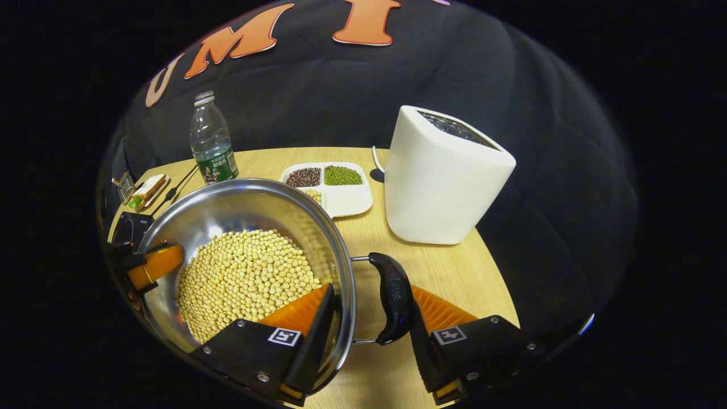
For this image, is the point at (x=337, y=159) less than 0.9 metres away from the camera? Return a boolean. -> true
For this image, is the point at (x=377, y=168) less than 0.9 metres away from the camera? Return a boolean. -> true
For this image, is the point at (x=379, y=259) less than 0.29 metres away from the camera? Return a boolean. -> true
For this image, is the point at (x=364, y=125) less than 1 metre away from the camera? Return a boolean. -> true
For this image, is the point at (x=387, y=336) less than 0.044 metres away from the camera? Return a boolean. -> false
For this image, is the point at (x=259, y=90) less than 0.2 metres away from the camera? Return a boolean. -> false
